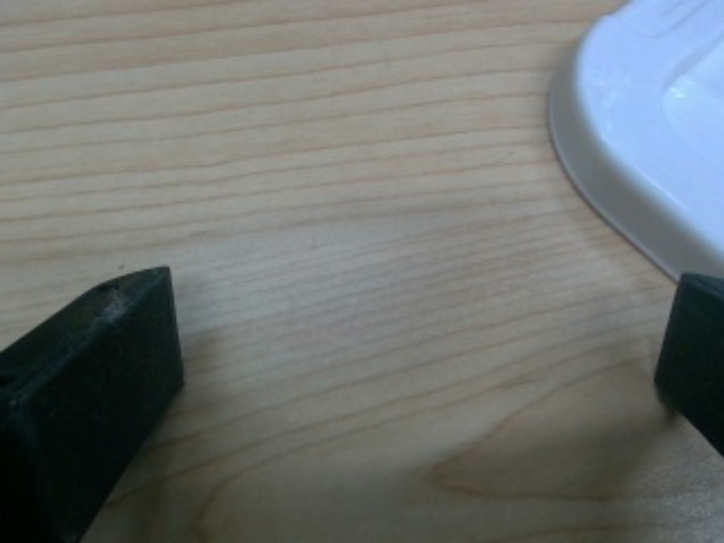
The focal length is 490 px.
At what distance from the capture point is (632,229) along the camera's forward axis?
0.108m

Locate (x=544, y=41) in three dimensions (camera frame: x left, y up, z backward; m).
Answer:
(-0.051, 0.064, -0.135)

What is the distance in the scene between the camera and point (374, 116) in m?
0.125

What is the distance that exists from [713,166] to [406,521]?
0.315 ft

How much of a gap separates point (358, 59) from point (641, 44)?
7.1cm

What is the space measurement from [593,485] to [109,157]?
129 mm

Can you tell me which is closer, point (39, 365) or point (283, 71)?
point (39, 365)

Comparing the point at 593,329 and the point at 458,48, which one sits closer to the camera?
the point at 593,329

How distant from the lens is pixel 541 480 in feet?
0.296

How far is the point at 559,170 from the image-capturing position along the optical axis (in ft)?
0.387

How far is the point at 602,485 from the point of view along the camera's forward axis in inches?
3.53

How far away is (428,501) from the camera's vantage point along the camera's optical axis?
0.293 ft

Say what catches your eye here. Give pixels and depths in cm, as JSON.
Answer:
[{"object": "lid", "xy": [711, 148], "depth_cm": 11.0}]

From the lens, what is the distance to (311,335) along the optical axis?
103mm

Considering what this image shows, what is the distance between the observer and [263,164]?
12.0cm

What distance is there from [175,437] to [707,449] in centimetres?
10.2

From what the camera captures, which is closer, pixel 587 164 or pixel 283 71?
pixel 587 164

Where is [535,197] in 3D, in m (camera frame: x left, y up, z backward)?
(-0.041, 0.017, -0.115)
